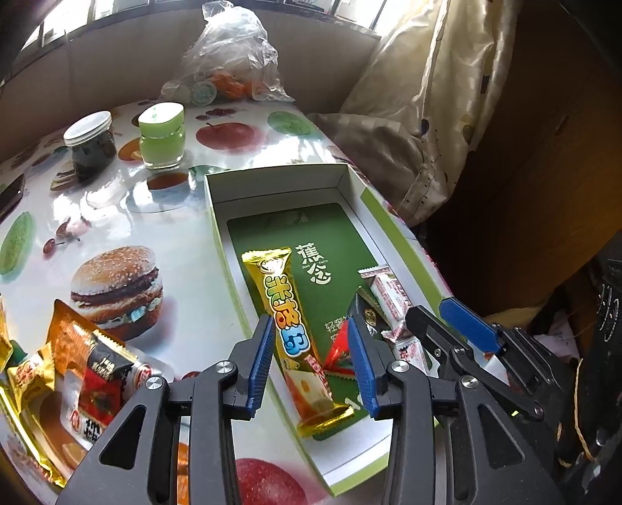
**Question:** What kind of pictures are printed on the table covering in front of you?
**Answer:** The table covering is printed with pictures of food, including a burger and fruit.

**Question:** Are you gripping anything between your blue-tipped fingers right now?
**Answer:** No, my fingers are open and don't appear to be gripping anything.

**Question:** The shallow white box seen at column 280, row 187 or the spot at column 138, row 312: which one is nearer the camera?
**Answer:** Comparing the shallow white box seen at column 280, row 187 and the spot at column 138, row 312, the smaller distance from the camera belongs to the spot at column 138, row 312.

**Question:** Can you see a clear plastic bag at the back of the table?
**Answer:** Yes, there is one.

